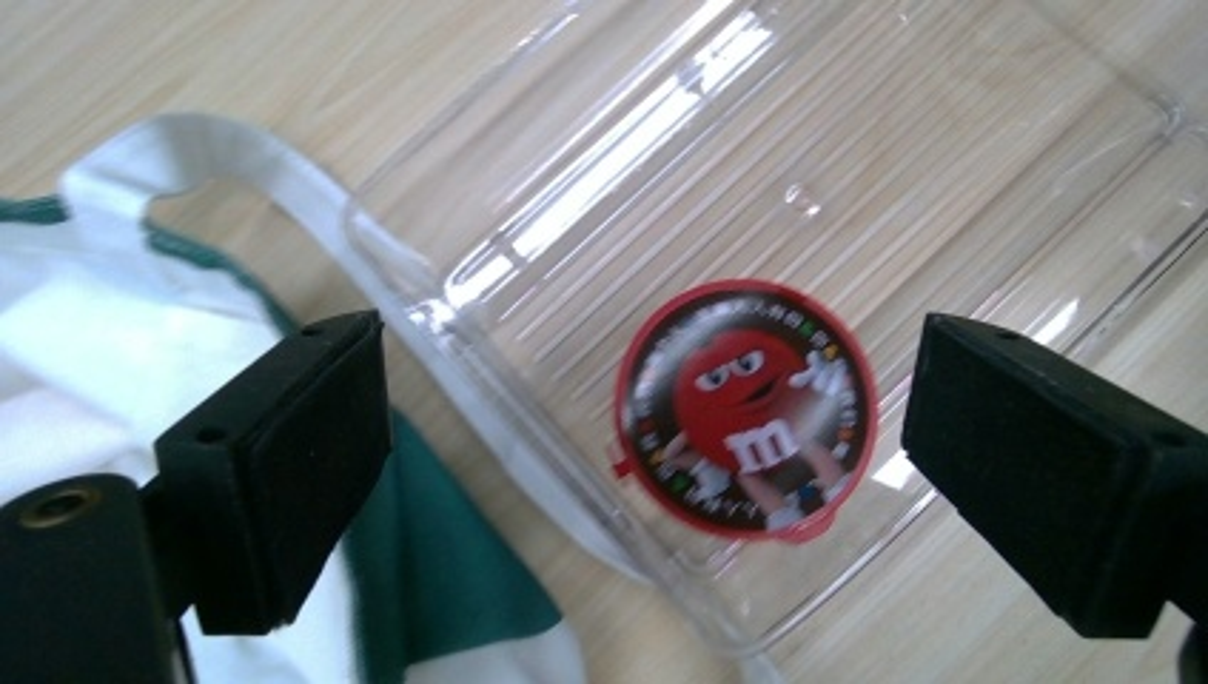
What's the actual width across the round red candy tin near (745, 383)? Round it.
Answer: Looks like 6 centimetres.
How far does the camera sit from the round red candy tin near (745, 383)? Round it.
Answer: Looks like 15 centimetres.
